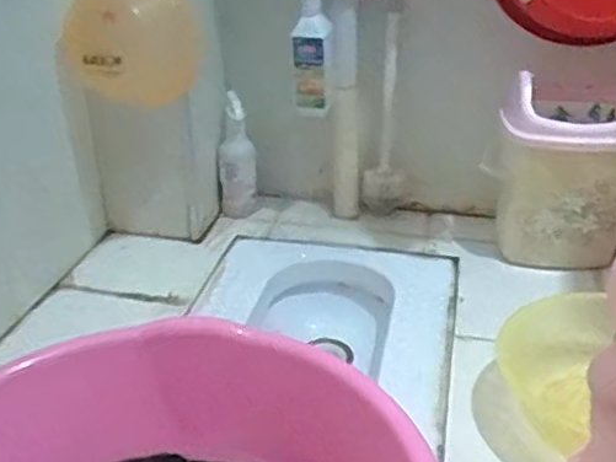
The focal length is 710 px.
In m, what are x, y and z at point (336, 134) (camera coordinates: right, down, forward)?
(0.050, -0.172, 1.266)

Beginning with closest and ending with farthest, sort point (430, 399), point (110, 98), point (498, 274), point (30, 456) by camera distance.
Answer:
point (30, 456) → point (430, 399) → point (110, 98) → point (498, 274)

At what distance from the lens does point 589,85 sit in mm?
1252

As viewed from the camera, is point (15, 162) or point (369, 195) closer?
point (15, 162)

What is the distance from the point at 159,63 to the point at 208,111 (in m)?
0.23

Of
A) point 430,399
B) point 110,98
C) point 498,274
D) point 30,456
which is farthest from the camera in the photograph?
point 498,274

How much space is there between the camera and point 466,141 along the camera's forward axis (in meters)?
1.36

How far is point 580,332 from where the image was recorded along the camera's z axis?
98.8 centimetres

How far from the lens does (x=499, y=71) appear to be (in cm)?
133.5

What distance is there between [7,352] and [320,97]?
2.065 feet

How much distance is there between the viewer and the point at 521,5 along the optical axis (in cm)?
103.3

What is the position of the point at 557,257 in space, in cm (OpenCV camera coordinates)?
(43.4, 4.6, 123.7)

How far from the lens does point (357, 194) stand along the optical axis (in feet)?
4.43

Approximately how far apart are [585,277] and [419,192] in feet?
1.14

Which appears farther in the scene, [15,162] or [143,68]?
[15,162]

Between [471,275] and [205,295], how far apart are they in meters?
0.46

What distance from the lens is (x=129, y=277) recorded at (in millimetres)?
1151

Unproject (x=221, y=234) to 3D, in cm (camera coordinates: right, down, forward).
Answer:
(-15.7, 0.6, 129.9)

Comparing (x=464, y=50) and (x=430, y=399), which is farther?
(x=464, y=50)

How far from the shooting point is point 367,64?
121.9cm

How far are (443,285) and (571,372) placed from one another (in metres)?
0.29

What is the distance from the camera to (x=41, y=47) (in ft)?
2.92

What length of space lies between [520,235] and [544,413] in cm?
36.7
